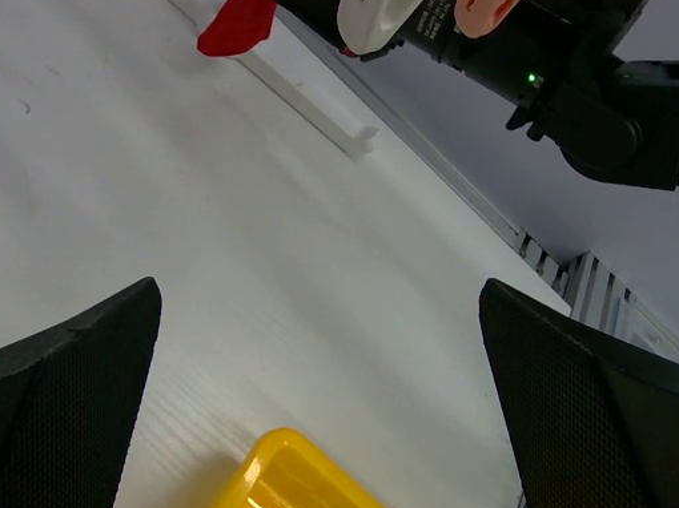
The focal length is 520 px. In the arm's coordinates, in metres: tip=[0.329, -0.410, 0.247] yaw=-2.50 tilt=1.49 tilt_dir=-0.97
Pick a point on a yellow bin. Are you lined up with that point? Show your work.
Yellow bin: pixel (289, 498)
Where the gripper would land if lowered straight down: (144, 445)
Gap right in the image ≈ 0.093 m
Gap up in the image ≈ -0.024 m
Image right, in the arm's axes = (cos(yaw), sin(yaw)) = (cos(-2.50), sin(-2.50)) = (-0.801, -0.598)
Image up, in the arm's axes = (-sin(yaw), cos(yaw)) = (0.598, -0.801)
Move = gap right · image right + gap up · image up = 0.093 · (-0.801, -0.598) + (-0.024) · (0.598, -0.801) = (-0.089, -0.036) m
Target = tip + move = (0.329, -0.410) + (-0.089, -0.036) = (0.240, -0.446) m
Distance to move = √((-0.089)² + (-0.036)²) = 0.096 m
Lined up (within 0.02 m)? 0.096 ≥ 0.02, so no
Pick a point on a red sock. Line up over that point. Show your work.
Red sock: pixel (241, 23)
Where the gripper would land if lowered straight down: (144, 445)
Gap right in the image ≈ -0.001 m
Gap up in the image ≈ 0.298 m
Image right, in the arm's axes = (cos(yaw), sin(yaw)) = (cos(-2.50), sin(-2.50)) = (-0.801, -0.598)
Image up, in the arm's axes = (-sin(yaw), cos(yaw)) = (0.598, -0.801)
Move = gap right · image right + gap up · image up = -0.001 · (-0.801, -0.598) + 0.298 · (0.598, -0.801) = (0.179, -0.238) m
Target = tip + move = (0.329, -0.410) + (0.179, -0.238) = (0.508, -0.648) m
Distance to move = √(0.179² + (-0.238)²) = 0.298 m
Already lined up (within 0.02 m)? 0.298 ≥ 0.02, so no
